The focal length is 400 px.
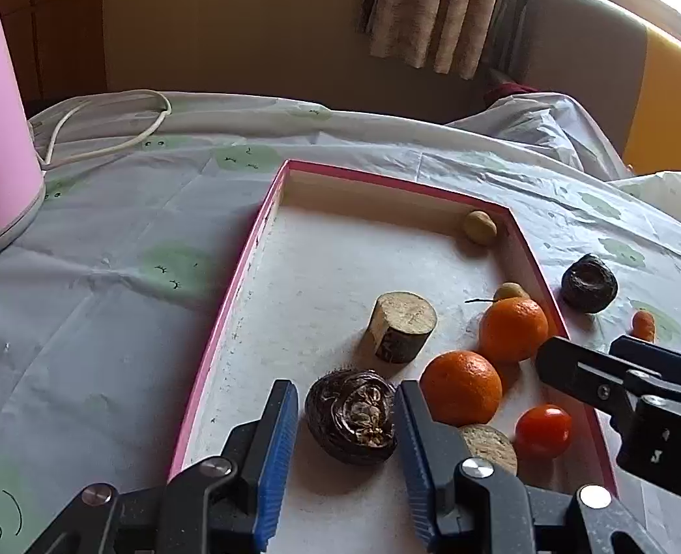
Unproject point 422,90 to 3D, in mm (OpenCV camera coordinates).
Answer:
(255, -584, 1141)

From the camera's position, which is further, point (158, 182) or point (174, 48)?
point (174, 48)

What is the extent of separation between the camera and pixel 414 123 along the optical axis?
434 millimetres

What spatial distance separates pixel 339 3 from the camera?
103.3 cm

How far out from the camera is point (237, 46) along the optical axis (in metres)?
1.181

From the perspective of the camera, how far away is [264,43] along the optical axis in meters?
1.161

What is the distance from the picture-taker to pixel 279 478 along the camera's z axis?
0.269 feet

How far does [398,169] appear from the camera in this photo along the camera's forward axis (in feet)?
1.233

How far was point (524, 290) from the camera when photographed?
240 millimetres

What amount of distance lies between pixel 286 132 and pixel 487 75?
90.1 centimetres

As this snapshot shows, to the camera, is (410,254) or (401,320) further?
(410,254)

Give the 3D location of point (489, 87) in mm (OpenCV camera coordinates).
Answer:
(418, -539, 990)

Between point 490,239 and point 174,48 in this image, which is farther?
point 174,48

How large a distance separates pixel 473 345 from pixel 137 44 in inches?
63.86

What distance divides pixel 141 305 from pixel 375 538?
17.4cm

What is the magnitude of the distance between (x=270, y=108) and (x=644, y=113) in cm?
110.7

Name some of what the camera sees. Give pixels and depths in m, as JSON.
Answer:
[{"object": "dark hairy bulb", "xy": [350, 416], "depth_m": 0.157}]

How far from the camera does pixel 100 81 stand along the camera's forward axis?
1.298 metres
